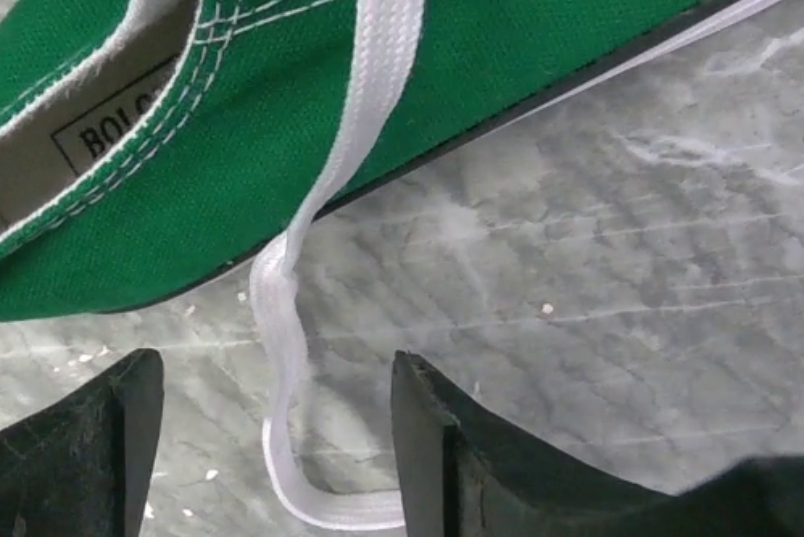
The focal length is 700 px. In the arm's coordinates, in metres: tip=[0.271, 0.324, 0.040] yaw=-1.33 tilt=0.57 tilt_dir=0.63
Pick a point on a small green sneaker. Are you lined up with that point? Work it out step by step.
Small green sneaker: at (258, 45)
Where the gripper would land: (303, 323)
Offset right in the image ~ 0.006 m, after correcting for the viewing angle (in raw pixels, the point is left of the landing spot)
Offset up in the image ~ 0.066 m
Image right, in the arm's axes = (cos(yaw), sin(yaw)) = (cos(-1.33), sin(-1.33)) = (0.238, -0.971)
Image up, in the arm's axes = (-sin(yaw), cos(yaw)) = (0.971, 0.238)
Move = offset right * image right + offset up * image up = 0.006 * (0.238, -0.971) + 0.066 * (0.971, 0.238) = (0.066, 0.010) m
Goal = tip + move = (0.271, 0.324) + (0.066, 0.010) = (0.337, 0.334) m
Length of the move = sqrt(0.066**2 + 0.010**2) = 0.067 m
Lined up (within 0.02 m)? 0.067 >= 0.02, so no
